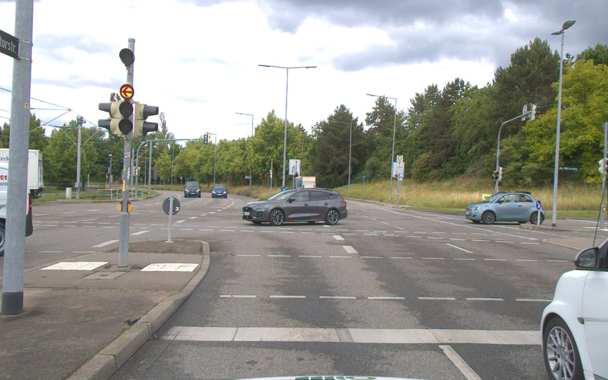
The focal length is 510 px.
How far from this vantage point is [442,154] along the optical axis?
233ft

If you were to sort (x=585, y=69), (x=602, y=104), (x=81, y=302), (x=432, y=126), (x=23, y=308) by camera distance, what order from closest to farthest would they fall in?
(x=23, y=308)
(x=81, y=302)
(x=602, y=104)
(x=585, y=69)
(x=432, y=126)

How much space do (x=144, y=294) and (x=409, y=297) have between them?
3.64 metres

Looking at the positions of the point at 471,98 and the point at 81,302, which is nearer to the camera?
the point at 81,302

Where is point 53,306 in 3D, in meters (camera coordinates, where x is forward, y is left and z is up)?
(5.70, 2.84, -1.27)

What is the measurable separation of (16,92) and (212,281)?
4028mm

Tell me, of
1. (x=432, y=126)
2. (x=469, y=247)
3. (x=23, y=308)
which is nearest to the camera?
(x=23, y=308)

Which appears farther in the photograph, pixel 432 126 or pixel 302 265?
pixel 432 126

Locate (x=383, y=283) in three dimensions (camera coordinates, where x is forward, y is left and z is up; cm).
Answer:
(828, -120, -149)

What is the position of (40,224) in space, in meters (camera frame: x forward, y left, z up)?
(11.21, 5.88, -0.80)

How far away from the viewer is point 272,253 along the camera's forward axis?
11820mm

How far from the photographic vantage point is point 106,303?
19.5ft

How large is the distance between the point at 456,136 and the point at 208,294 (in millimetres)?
67562

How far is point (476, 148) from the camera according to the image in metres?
69.2

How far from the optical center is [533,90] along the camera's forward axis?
56115mm

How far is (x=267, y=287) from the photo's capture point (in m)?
7.84

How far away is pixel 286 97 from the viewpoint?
4387cm

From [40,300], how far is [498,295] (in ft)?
20.0

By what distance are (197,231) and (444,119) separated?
5993 centimetres

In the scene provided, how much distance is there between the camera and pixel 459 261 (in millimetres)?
10851

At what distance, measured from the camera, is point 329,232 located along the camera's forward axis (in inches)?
690

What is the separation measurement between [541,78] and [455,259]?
47.8 meters

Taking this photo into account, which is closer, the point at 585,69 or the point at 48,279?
the point at 48,279
